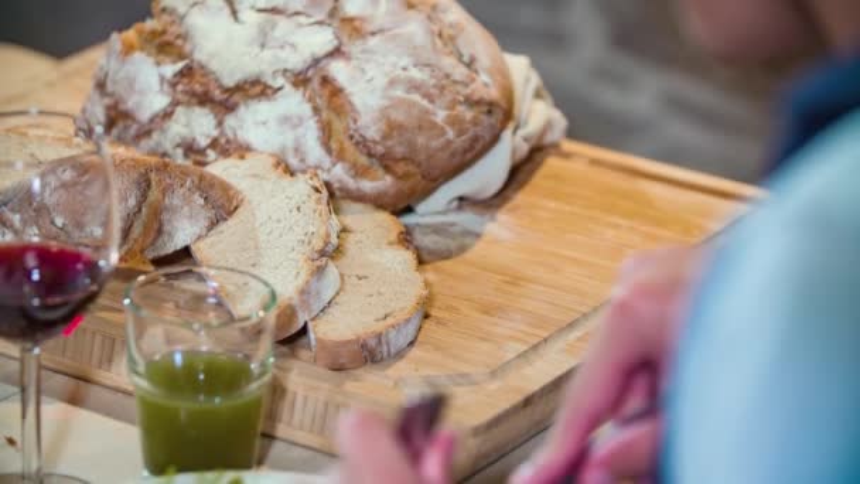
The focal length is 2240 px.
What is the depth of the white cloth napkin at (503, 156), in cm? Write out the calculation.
Opposite edges: (521, 54), (425, 214)
True span: about 10.5 cm
Span in pixels = sqrt((521 - 425)^2 + (214 - 54)^2) = 187 px
Distance = focal length * true span / span in pixels = 2240 * 10.5 / 187 = 125.8 cm
